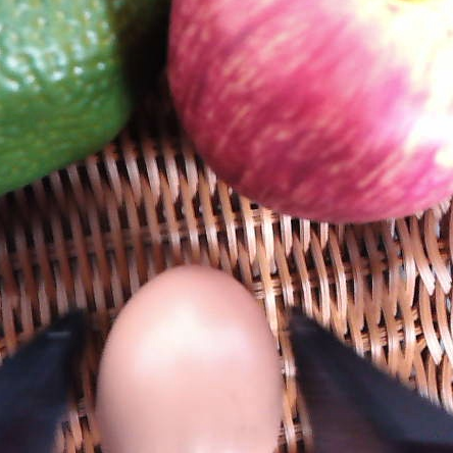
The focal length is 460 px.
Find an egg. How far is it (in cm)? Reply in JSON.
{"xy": [190, 371], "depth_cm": 9.3}
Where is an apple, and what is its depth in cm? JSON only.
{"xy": [337, 87], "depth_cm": 5.9}
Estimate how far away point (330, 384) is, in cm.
9.3
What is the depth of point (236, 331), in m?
0.098
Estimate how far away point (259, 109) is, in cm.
6.5
